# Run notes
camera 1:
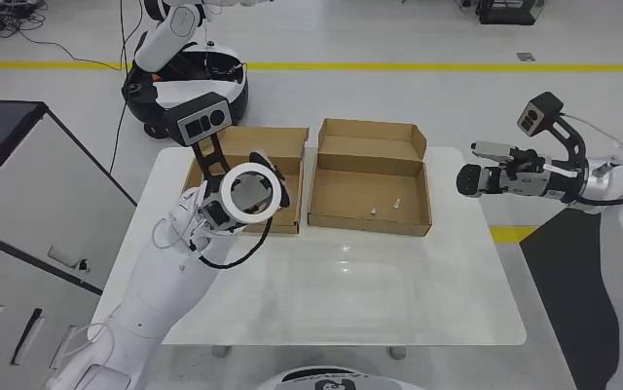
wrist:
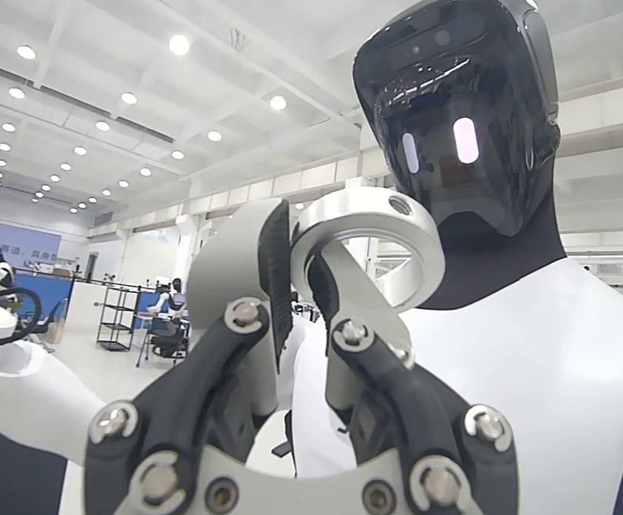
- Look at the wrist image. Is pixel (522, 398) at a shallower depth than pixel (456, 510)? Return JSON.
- {"result": false}
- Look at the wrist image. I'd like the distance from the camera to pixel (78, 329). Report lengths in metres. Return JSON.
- {"result_m": 5.61}
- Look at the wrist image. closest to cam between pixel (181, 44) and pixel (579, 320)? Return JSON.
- {"result": "pixel (579, 320)"}
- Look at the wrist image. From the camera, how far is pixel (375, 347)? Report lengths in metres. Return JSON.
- {"result_m": 0.09}
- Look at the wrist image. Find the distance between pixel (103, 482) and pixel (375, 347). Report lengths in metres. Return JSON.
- {"result_m": 0.06}
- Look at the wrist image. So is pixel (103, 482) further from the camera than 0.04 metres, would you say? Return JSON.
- {"result": true}
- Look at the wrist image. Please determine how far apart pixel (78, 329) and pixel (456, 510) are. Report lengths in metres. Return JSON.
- {"result_m": 6.72}
